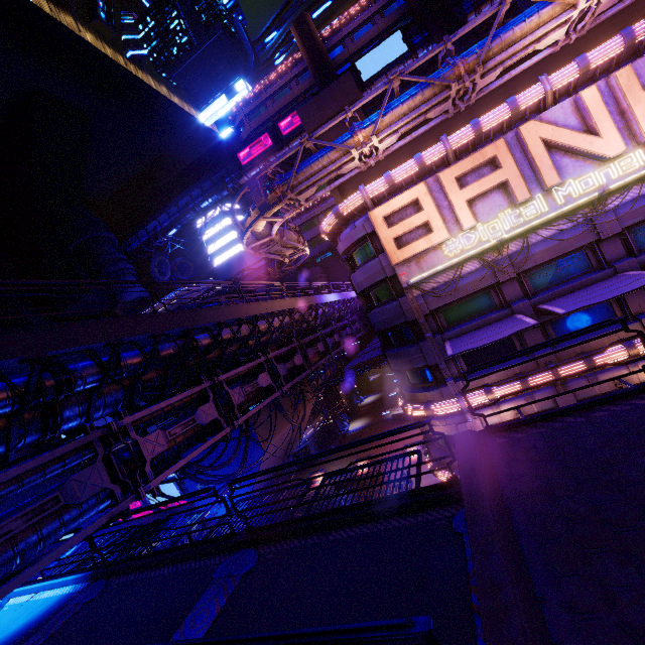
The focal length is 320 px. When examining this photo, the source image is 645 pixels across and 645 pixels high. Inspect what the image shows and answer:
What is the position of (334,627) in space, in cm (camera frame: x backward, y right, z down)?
(-261, 9, 247)

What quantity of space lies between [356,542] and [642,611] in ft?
13.4

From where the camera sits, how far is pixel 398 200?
17.8 metres

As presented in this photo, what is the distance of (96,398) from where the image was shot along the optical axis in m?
9.75

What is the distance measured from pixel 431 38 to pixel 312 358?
4396 centimetres

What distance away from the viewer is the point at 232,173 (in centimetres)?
5159

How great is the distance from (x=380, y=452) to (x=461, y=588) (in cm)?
3796

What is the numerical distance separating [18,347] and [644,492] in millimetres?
10755

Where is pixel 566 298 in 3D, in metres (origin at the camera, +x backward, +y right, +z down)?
(-15.77, 11.95, -1.16)

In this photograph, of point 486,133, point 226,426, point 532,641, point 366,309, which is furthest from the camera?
point 366,309

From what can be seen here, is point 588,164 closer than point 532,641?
No

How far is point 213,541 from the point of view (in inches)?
304

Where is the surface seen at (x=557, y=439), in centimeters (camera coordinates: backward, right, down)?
(-494, 361, 180)

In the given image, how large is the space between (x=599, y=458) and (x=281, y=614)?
505cm

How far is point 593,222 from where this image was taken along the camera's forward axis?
54.3ft

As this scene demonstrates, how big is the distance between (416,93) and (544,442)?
15.9m

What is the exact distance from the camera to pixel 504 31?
13555 millimetres

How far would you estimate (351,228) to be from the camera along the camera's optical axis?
822 inches

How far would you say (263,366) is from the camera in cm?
1872

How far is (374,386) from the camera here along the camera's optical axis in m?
74.1

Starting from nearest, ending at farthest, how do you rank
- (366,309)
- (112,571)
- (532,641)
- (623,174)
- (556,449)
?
1. (532,641)
2. (556,449)
3. (112,571)
4. (623,174)
5. (366,309)

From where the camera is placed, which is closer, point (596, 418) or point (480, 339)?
point (596, 418)

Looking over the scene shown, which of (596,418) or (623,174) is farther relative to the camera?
(623,174)
